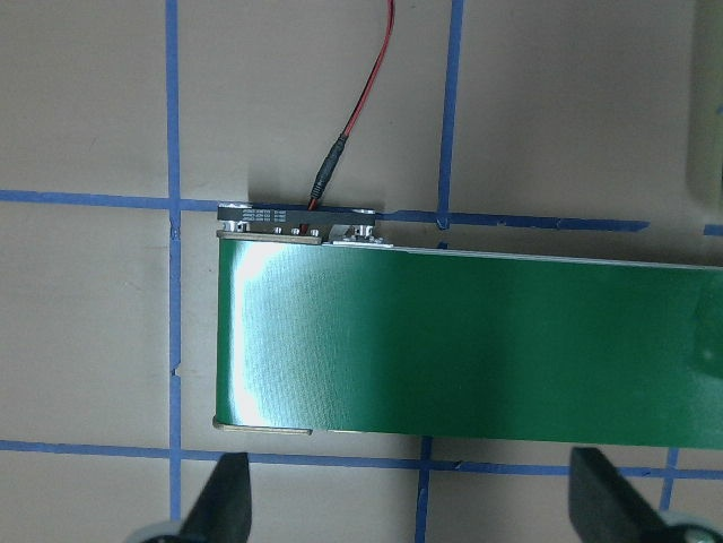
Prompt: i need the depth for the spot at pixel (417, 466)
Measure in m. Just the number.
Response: 0.506

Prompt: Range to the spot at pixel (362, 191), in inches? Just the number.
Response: 18.3

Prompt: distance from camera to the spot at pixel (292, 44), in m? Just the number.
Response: 0.444

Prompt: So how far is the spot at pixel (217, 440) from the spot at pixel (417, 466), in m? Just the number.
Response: 0.194

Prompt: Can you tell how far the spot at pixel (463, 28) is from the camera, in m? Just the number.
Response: 0.444

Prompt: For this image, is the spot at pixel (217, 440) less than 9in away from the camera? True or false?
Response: false

